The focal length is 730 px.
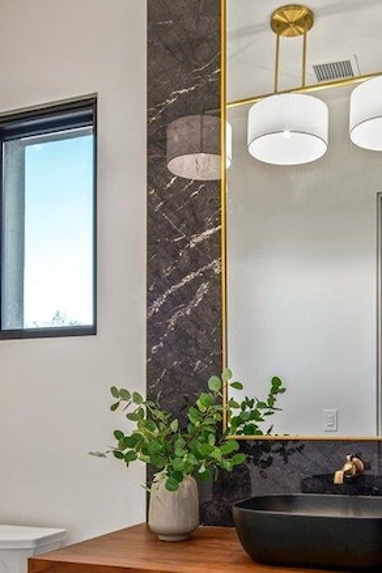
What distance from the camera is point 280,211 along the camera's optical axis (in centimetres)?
233

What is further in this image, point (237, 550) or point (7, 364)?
point (7, 364)

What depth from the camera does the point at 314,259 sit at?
226 cm

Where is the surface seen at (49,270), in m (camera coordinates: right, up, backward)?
(-0.54, 0.06, -2.90)

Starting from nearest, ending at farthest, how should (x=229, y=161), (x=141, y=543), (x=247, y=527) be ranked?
1. (x=247, y=527)
2. (x=141, y=543)
3. (x=229, y=161)

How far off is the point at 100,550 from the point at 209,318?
2.68ft

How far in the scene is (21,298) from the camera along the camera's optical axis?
117 inches

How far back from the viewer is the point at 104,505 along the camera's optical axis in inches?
101

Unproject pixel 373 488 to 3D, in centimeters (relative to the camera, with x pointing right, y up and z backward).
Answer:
(53, -59, -207)

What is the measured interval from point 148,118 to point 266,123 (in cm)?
47

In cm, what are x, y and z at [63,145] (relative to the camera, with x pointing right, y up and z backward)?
(-48, 53, -295)

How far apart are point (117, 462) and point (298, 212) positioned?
3.51ft

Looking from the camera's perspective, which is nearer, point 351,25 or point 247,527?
point 247,527

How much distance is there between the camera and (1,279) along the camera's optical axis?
3.04 m

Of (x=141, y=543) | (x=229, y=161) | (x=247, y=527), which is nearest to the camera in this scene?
(x=247, y=527)

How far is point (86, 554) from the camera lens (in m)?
1.93

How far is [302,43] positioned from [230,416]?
1.19 meters

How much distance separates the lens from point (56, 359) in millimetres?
2742

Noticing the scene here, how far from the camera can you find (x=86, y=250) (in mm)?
2801

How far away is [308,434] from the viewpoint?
219 cm

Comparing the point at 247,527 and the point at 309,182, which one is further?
the point at 309,182

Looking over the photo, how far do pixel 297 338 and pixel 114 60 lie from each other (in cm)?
125

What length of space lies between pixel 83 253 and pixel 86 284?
0.40ft
